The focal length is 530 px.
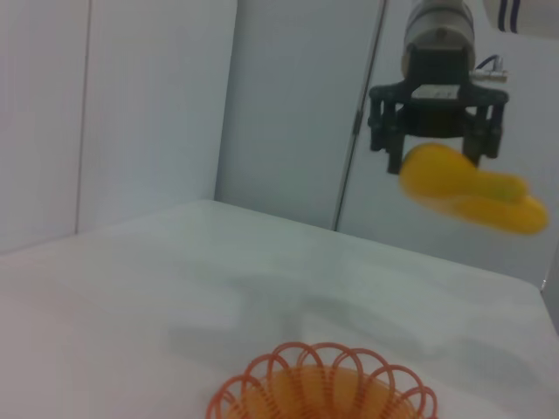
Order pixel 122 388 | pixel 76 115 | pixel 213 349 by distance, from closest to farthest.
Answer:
pixel 122 388, pixel 213 349, pixel 76 115

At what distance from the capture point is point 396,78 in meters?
0.847

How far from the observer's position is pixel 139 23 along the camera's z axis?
2.255ft

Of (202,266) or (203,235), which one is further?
(203,235)

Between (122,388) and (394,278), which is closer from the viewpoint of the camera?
(122,388)

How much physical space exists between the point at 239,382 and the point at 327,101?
0.585 metres

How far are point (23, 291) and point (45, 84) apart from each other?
8.74 inches

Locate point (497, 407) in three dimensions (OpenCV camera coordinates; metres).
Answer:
(0.184, 0.161, 0.442)

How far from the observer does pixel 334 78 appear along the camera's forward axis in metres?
0.879

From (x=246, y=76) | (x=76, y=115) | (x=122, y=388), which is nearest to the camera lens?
(x=122, y=388)

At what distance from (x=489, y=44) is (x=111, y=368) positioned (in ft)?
2.274

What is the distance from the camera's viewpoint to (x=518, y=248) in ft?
2.708

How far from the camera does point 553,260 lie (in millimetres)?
814

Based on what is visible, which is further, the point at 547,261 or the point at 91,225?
the point at 547,261

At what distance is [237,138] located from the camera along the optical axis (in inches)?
37.70

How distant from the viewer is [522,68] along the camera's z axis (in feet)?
2.580

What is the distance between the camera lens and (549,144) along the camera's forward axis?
0.792 metres

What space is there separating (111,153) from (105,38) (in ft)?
0.467

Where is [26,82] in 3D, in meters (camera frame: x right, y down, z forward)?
(-0.252, -0.133, 0.549)

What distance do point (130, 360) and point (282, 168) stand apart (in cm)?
56.6

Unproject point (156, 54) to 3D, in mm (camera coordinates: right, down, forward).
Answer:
(-160, -217, 735)

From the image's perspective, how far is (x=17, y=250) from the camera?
591mm

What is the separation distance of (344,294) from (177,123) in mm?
382
